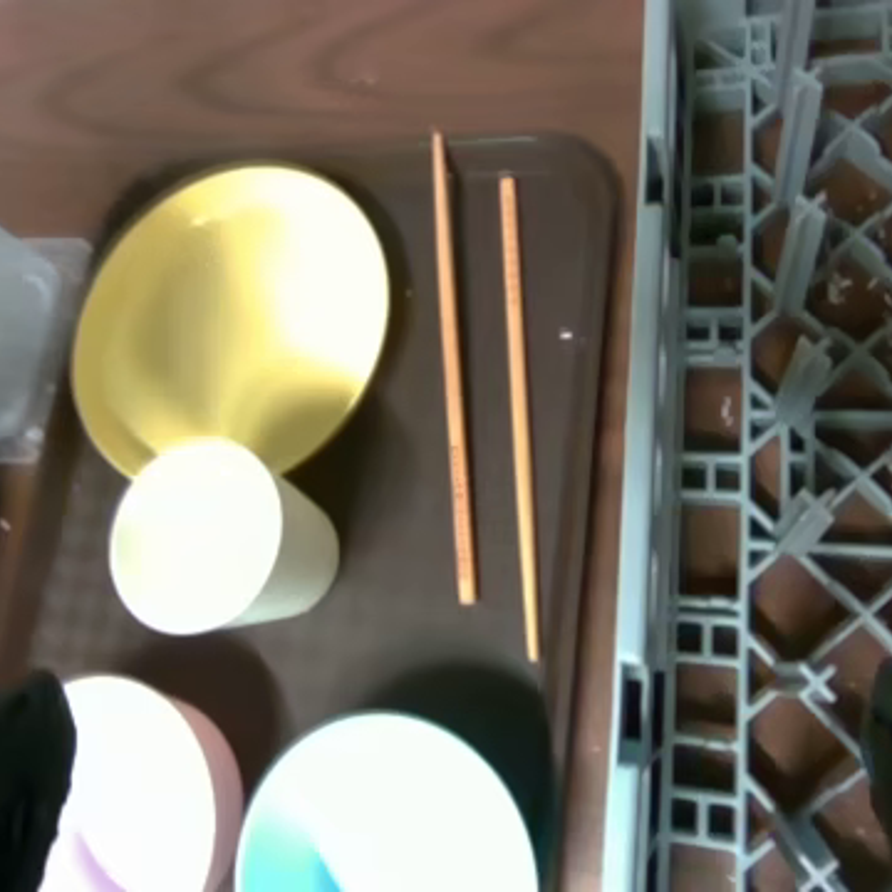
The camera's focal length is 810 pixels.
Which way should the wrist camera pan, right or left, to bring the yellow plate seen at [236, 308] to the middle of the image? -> Left.
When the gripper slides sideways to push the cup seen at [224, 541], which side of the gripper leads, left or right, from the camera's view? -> Left.
